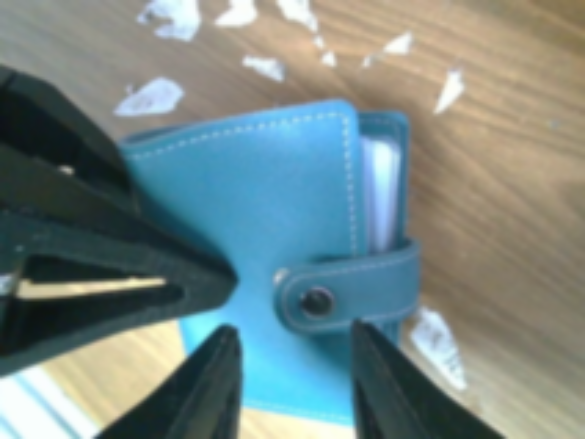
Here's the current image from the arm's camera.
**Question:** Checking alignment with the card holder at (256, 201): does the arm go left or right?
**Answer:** left

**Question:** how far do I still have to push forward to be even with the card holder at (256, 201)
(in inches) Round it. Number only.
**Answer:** 1

